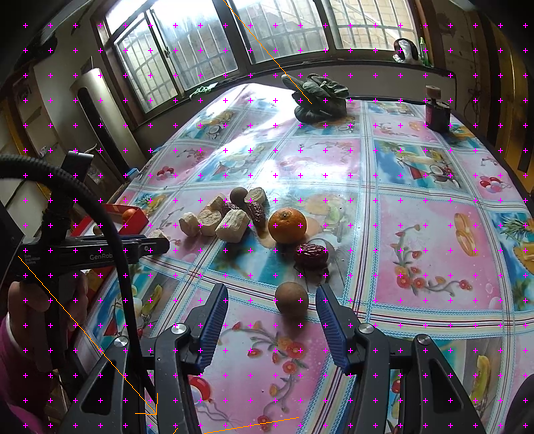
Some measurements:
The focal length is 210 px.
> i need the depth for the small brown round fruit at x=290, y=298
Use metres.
approximately 0.132 metres
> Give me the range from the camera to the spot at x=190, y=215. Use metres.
approximately 0.219 metres
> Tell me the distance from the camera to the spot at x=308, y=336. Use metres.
approximately 0.129 metres
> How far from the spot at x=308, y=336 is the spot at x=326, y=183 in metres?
approximately 0.173 metres
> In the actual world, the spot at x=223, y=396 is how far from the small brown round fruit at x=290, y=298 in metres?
approximately 0.088 metres
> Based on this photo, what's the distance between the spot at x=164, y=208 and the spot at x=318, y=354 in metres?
approximately 0.307 metres
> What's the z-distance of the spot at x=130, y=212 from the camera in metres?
approximately 0.272 metres
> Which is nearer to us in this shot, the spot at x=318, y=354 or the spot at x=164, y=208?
the spot at x=318, y=354
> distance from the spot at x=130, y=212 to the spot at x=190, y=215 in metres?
approximately 0.143 metres
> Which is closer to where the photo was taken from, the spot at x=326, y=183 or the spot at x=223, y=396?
the spot at x=223, y=396
